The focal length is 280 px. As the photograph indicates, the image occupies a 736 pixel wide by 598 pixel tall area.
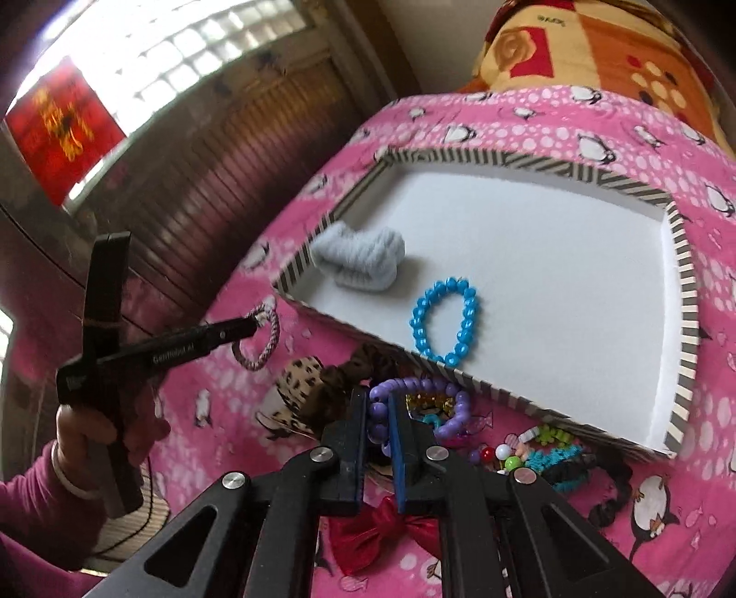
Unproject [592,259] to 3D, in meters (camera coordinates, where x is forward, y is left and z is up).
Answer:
(0.170, -0.176, 0.053)

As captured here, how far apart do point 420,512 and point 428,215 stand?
10.34 inches

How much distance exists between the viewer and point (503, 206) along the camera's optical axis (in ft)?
0.762

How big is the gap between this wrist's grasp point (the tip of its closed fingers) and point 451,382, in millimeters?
64

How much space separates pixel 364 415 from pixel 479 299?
0.453 feet

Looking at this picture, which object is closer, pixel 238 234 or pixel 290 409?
pixel 290 409

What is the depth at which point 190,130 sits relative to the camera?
32.1cm

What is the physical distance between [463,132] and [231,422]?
463 millimetres

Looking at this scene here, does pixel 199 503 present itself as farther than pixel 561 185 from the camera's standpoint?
No

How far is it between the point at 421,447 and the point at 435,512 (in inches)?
0.88

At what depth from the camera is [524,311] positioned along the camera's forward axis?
17.9 cm

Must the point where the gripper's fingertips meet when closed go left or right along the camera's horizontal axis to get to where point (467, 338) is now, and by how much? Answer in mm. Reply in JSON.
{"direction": "right", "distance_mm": 63}

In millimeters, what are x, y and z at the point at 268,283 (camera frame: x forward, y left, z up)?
(322, 121, 51)

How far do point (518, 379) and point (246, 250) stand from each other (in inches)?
20.52

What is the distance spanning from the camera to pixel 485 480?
68 mm

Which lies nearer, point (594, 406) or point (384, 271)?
point (594, 406)

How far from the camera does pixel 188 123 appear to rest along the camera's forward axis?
0.312 meters

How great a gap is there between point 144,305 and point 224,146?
0.317 metres

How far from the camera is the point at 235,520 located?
4.8cm

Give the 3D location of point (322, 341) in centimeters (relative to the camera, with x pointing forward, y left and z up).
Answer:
(24.3, 4.1, -1.3)

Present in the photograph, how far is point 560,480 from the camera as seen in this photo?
0.331 feet

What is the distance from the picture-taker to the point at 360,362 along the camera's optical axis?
0.178 meters

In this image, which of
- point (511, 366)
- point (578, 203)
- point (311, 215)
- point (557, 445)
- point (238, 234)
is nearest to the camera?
point (557, 445)

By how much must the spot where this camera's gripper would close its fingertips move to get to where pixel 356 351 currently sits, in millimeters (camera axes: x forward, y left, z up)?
(55, 10, 20)

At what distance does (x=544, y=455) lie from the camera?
4.80 inches

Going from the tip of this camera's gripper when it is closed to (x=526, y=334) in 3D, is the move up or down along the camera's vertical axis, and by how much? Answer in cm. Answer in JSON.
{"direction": "up", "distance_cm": 3.1}

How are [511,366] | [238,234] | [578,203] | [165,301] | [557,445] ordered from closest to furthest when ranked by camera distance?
[557,445] → [511,366] → [578,203] → [165,301] → [238,234]
